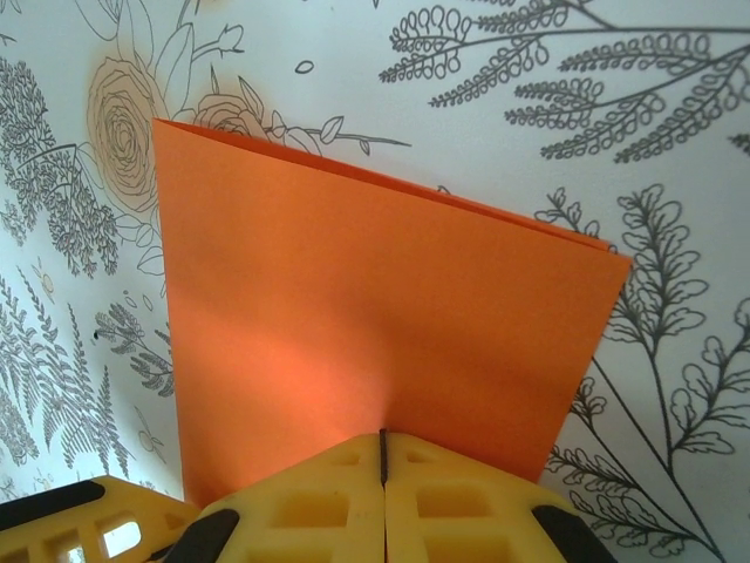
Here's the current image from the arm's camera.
What's the spacing between the jaw tips and the drawn rose at [125, 100] in mm? No need to be exact. Digits only. 107
What's the spacing between the jaw tips and the orange paper at [349, 302] in mm? No need to be exact. Digits only. 33
